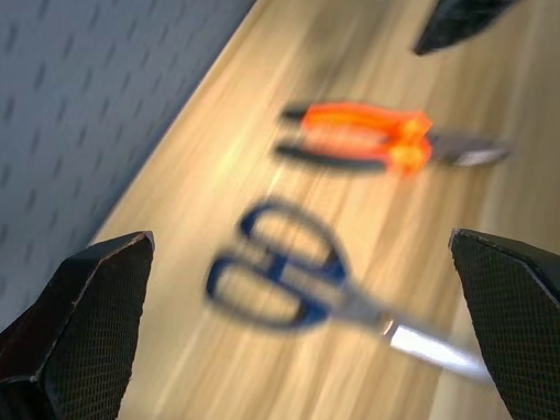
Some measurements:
camera distance the spot at pixel 166,97 minus the scissors at 296,278 - 6.9cm.
camera distance the spot at pixel 213,286 minus the spot at pixel 120,301 - 17.4cm.
camera distance the spot at pixel 166,201 minus the spot at pixel 0,346 - 22.5cm.
3D dist the scissors at 296,278 to the spot at pixel 160,372 - 9.2cm.
